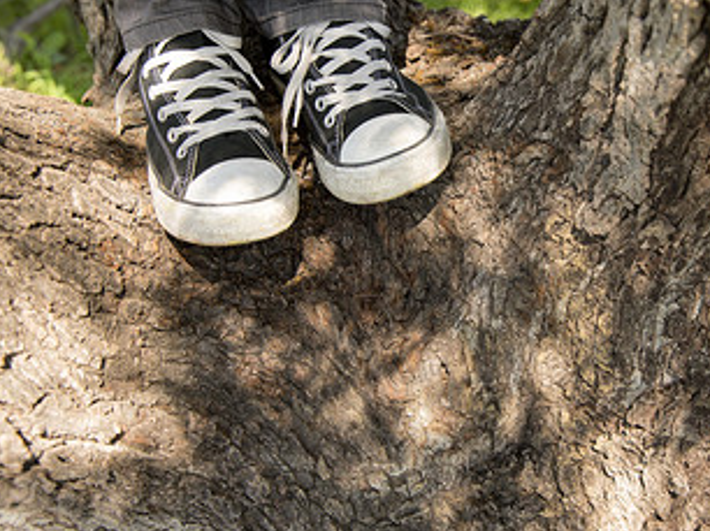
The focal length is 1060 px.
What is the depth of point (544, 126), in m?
0.79
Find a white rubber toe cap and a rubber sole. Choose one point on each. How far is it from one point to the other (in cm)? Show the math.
White rubber toe cap: at (235, 182), depth ≈ 78.6 cm
Rubber sole: at (226, 216), depth ≈ 77.9 cm
Difference in the image plane ≈ 2.7 cm
Depth difference = 78.6 − 77.9 = 0.7 cm
Total distance = √(difference in the image plane² + depth difference²) = √(2.7² + 0.7²) = 2.8 cm
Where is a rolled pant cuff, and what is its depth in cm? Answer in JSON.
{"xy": [323, 15], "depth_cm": 87.2}
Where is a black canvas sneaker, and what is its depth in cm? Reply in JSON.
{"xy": [212, 144], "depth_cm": 81.0}
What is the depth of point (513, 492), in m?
0.90
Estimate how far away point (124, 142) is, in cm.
84.6
